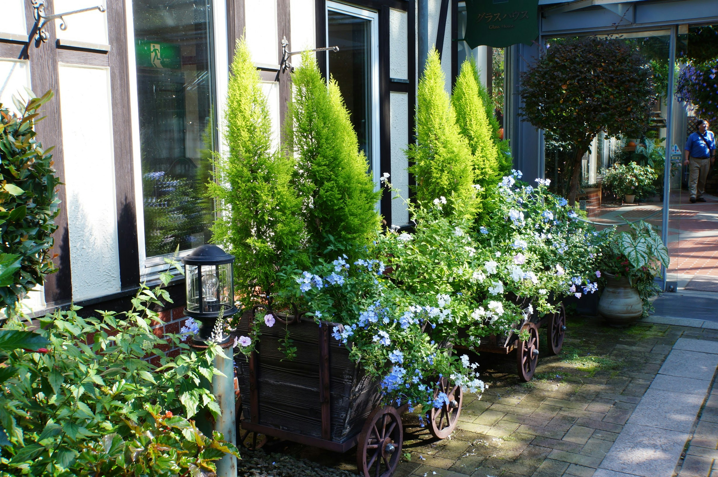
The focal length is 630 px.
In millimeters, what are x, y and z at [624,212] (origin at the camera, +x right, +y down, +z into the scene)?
(3168, -311, 7539)

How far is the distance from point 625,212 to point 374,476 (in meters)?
5.39

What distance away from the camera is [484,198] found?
612 centimetres

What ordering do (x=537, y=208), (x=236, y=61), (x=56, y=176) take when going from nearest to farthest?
(x=56, y=176) → (x=236, y=61) → (x=537, y=208)

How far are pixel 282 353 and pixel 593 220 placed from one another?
5.47 metres

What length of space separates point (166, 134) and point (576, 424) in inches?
128

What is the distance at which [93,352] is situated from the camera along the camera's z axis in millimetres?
2658

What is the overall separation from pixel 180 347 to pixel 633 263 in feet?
14.9

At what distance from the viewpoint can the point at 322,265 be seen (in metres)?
3.83

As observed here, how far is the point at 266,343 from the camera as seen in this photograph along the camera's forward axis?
343 centimetres

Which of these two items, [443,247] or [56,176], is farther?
[443,247]

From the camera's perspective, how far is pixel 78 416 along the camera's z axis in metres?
2.25

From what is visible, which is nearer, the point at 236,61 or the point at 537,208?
the point at 236,61

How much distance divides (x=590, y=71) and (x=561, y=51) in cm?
38

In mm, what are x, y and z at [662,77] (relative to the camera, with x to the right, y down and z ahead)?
(3520, -1867, 7324)

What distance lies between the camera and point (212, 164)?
4273 mm

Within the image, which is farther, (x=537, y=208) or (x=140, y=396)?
(x=537, y=208)

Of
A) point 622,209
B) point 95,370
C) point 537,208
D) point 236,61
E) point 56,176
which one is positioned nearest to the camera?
point 95,370

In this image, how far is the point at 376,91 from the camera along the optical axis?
5.85m

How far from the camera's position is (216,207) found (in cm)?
409

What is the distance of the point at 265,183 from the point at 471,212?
244 centimetres

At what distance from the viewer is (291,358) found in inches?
132

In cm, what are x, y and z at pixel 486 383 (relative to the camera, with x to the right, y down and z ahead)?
(95, 108, 468)
